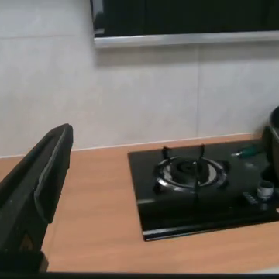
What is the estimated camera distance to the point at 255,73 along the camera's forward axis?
943 millimetres

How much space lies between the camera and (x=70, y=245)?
1.738ft

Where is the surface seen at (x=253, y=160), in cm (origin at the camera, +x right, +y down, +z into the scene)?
(37.8, 7.1, 81.3)

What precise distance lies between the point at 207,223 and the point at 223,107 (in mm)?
558

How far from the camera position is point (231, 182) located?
71.2 centimetres

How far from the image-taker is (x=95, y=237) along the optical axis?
1.792ft

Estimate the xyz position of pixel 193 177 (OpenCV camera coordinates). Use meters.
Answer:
(0.156, 0.108, 0.719)

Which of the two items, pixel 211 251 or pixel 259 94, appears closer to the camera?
pixel 211 251

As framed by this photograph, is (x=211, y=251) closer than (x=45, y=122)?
Yes

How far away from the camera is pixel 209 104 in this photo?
0.975 metres

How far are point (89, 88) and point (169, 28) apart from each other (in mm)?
333

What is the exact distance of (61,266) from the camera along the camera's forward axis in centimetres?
48.1

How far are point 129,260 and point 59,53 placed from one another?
0.654 metres

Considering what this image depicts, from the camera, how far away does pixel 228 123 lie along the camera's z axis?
3.368 ft

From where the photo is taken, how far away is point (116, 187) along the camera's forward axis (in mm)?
711

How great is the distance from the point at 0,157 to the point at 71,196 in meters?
0.401

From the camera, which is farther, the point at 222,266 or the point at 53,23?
the point at 53,23
